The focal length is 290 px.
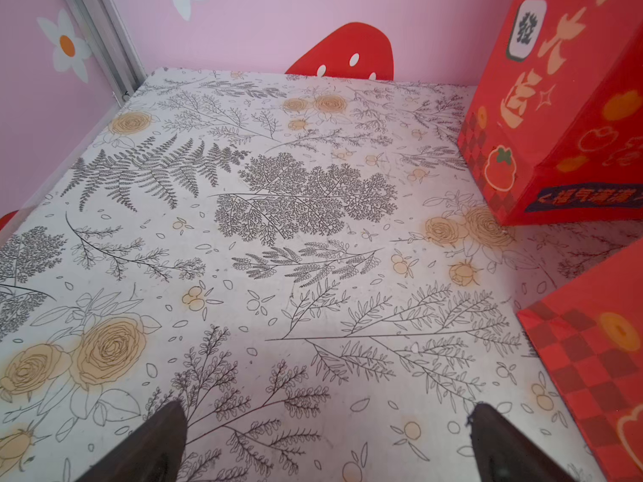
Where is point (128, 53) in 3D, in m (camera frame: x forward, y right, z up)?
(0.354, -0.224, 0.205)

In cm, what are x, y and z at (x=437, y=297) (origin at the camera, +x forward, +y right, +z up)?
(18.8, 7.9, -3.6)

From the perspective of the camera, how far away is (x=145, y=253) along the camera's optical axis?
0.712 ft

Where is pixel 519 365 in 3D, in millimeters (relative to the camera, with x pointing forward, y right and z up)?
(160, 117, -69)

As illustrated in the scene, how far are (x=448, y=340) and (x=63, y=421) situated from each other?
0.710 ft

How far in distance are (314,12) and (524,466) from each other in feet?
1.291

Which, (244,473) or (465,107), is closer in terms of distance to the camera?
(244,473)

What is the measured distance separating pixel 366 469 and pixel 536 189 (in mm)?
196

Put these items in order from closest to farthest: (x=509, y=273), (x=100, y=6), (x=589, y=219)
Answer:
(x=509, y=273) → (x=589, y=219) → (x=100, y=6)

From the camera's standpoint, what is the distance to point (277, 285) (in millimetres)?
197

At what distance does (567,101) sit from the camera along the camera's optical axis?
0.157 meters

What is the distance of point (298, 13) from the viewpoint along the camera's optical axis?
32.9cm

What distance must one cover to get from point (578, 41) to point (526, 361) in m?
0.169

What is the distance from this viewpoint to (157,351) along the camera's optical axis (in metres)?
0.174

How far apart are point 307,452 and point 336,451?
15 mm

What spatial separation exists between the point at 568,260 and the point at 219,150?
308 mm

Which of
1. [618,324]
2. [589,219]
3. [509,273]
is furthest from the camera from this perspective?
[589,219]

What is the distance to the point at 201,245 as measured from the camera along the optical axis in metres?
0.220

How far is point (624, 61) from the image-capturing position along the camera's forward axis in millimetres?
130

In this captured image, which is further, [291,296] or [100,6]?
[100,6]

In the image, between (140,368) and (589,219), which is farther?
(589,219)

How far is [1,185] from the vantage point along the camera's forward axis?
0.280 meters

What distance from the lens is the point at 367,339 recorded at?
0.173 m
